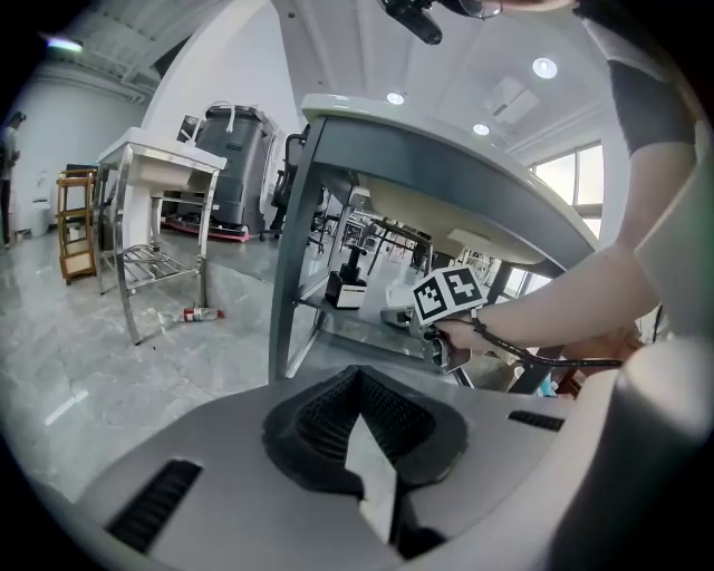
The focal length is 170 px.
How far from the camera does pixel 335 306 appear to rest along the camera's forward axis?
35.1 cm

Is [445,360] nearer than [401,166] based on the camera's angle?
No

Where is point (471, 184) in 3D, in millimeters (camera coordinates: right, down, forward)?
(160, -141, 189)

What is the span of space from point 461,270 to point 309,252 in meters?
1.47

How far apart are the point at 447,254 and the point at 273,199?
4.952ft

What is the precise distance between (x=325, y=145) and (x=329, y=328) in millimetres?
636

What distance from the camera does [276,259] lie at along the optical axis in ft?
3.40

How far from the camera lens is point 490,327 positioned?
7.45 inches

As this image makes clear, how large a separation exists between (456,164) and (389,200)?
149 mm

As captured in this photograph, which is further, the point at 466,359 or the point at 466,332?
the point at 466,359

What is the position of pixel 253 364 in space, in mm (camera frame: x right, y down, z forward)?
(-420, 322, 593)

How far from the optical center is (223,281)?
2.321ft

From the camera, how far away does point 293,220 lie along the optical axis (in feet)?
0.75

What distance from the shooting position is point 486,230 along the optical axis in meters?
0.26

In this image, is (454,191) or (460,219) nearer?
(454,191)

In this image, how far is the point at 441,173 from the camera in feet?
0.62

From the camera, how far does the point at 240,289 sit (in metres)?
0.70
